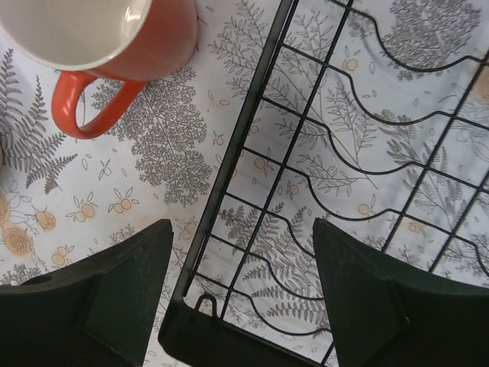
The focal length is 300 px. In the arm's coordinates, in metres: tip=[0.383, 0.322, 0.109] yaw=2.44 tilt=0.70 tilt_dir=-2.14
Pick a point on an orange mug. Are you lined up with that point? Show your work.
Orange mug: pixel (133, 42)
Going straight down, the gripper lands at: (256, 189)
Error right in the image ~ -0.046 m
Error up in the image ~ 0.084 m
Image right, in the arm's axes = (cos(yaw), sin(yaw)) = (cos(2.44), sin(2.44)) = (-0.764, 0.645)
Image up, in the arm's axes = (-sin(yaw), cos(yaw)) = (-0.645, -0.764)
Move = error right * image right + error up * image up = -0.046 * (-0.764, 0.645) + 0.084 * (-0.645, -0.764) = (-0.019, -0.094) m
Goal = tip + move = (0.383, 0.322) + (-0.019, -0.094) = (0.364, 0.228) m
Length of the move = sqrt((-0.019)**2 + (-0.094)**2) = 0.096 m
Lined up (within 0.02 m)? 0.096 >= 0.02, so no
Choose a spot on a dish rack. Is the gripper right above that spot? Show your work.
Dish rack: pixel (197, 336)
Going straight down, the gripper lands at: (256, 189)
Error right in the image ~ -0.053 m
Error up in the image ~ -0.134 m
Image right, in the arm's axes = (cos(yaw), sin(yaw)) = (cos(2.44), sin(2.44)) = (-0.764, 0.645)
Image up, in the arm's axes = (-sin(yaw), cos(yaw)) = (-0.645, -0.764)
Move = error right * image right + error up * image up = -0.053 * (-0.764, 0.645) + (-0.134) * (-0.645, -0.764) = (0.127, 0.068) m
Goal = tip + move = (0.383, 0.322) + (0.127, 0.068) = (0.510, 0.390) m
Length of the move = sqrt(0.127**2 + 0.068**2) = 0.144 m
Lined up (within 0.02 m)? 0.144 >= 0.02, so no
